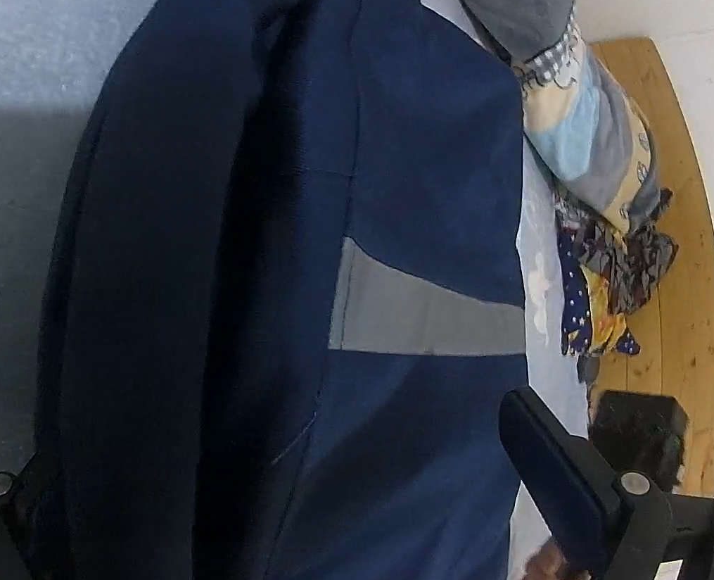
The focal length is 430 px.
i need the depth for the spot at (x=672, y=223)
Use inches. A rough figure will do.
36 in

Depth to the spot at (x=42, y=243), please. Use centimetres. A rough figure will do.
8 cm

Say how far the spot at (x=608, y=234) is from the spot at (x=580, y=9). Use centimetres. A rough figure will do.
74 cm

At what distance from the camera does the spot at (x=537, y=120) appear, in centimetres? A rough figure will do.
58 cm

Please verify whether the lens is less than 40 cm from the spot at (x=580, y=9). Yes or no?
no

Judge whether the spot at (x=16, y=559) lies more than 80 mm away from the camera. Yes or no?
no

